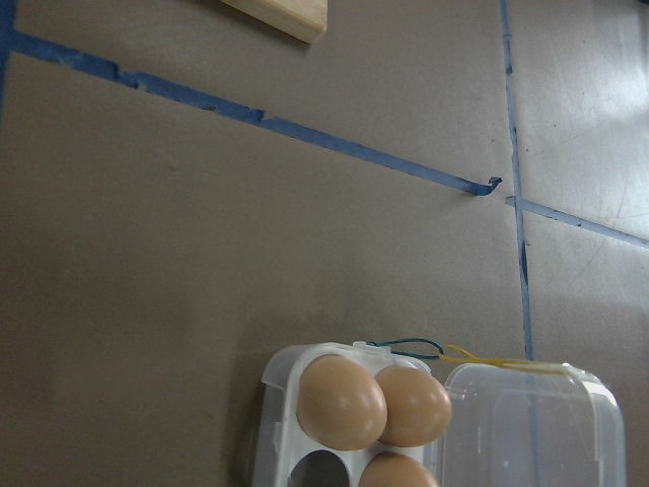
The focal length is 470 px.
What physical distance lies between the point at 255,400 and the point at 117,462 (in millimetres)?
72

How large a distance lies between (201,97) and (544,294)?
35.2 centimetres

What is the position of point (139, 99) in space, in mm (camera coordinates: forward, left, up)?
(241, 95, 75)

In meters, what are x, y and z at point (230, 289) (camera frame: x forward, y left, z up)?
(0.255, 0.051, -0.023)

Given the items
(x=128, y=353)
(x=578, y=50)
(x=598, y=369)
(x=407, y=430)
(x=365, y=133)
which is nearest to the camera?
(x=128, y=353)

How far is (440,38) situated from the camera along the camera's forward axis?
406mm

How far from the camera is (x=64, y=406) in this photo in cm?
20.2

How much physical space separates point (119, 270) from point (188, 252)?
3.5 cm

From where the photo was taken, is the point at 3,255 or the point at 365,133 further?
the point at 365,133

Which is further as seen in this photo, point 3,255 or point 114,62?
point 114,62

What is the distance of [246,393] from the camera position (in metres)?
0.25

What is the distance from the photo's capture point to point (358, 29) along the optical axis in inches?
13.59

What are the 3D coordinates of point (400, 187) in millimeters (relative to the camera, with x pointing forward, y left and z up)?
(347, -55, 43)

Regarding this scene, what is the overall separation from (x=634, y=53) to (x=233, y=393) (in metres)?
0.77

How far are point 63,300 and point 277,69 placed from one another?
18.2 centimetres

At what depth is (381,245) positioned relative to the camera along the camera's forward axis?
0.33 m

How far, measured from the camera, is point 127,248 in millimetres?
227

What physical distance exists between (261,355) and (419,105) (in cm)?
23.5

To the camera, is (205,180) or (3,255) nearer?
(3,255)

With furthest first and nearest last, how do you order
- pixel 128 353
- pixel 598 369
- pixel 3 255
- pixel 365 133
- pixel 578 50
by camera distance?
pixel 578 50
pixel 598 369
pixel 365 133
pixel 128 353
pixel 3 255

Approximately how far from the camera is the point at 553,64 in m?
0.53

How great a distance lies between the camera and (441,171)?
378 millimetres

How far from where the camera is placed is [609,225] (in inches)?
21.68
